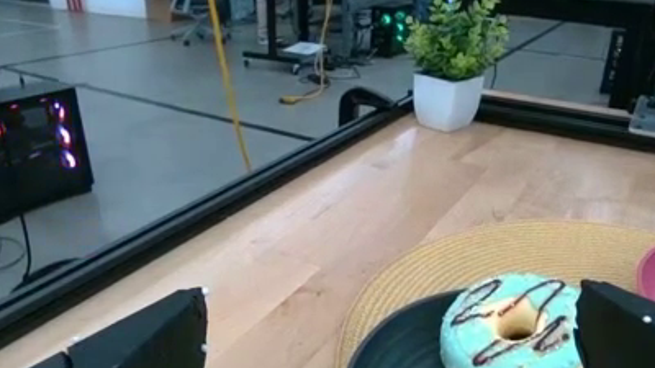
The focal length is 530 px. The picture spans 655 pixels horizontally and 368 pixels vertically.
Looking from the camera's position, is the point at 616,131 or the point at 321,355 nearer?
the point at 321,355

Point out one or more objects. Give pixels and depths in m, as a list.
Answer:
- smooth grey floor (121, 61): 5.073 m
- dark box (17, 143): 2.346 m

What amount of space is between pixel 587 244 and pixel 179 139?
9.904 feet

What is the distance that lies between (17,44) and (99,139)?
2.585 metres

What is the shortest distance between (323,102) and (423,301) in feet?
12.187

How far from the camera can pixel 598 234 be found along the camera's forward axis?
0.441 meters

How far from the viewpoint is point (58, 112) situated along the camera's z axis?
8.049ft

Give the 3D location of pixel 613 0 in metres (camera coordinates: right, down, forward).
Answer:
(0.536, -0.343, 0.990)

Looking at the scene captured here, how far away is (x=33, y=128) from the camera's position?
238.5 cm

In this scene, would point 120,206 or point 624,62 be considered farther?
point 120,206

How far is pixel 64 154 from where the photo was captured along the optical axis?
2.508 metres

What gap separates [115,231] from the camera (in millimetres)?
2208

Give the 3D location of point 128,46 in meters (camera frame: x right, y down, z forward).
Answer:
(-2.006, -1.386, 5.443)

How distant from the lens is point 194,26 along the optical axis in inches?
231.42

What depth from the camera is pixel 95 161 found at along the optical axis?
2910mm

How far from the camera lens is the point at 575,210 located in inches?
19.22

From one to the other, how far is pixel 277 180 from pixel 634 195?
0.355 meters

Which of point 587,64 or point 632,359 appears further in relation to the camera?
point 587,64
